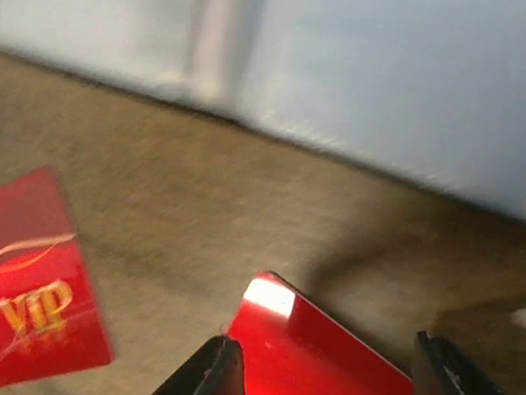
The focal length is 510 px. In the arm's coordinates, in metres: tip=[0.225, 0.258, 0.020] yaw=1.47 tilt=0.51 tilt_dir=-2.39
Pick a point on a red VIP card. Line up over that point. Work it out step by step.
Red VIP card: at (3, 311)
Spot straight below the gripper: (344, 349)
Offset right in the image: about -0.105 m
Offset up in the image: about -0.008 m (as if seen from straight overhead; perspective puts the point's pixel above the landing spot)
Image right, in the arm's axes = (cos(yaw), sin(yaw)) = (cos(1.47), sin(1.47)) = (0.101, 0.995)
Image up, in the arm's axes = (-sin(yaw), cos(yaw)) = (-0.995, 0.101)
Move = offset right * image right + offset up * image up = -0.105 * (0.101, 0.995) + (-0.008) * (-0.995, 0.101) = (-0.003, -0.105) m
Target = tip + move = (0.225, 0.258) + (-0.003, -0.105) = (0.222, 0.153) m
Length of the move = sqrt((-0.003)^2 + (-0.105)^2) = 0.105 m
Lined up already (within 0.02 m)? 0.105 >= 0.02, so no
